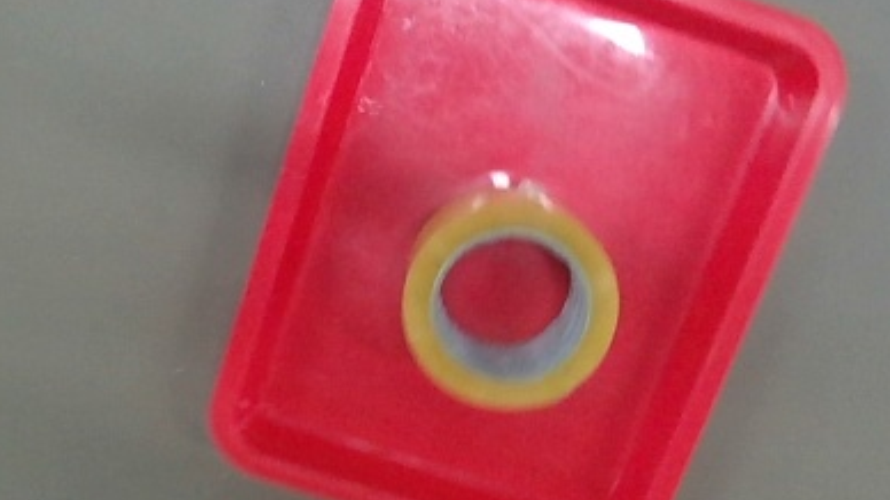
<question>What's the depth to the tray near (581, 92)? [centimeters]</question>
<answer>48.5 centimeters</answer>
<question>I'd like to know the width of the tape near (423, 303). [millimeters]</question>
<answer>113 millimeters</answer>
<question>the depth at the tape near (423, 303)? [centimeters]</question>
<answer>46.6 centimeters</answer>
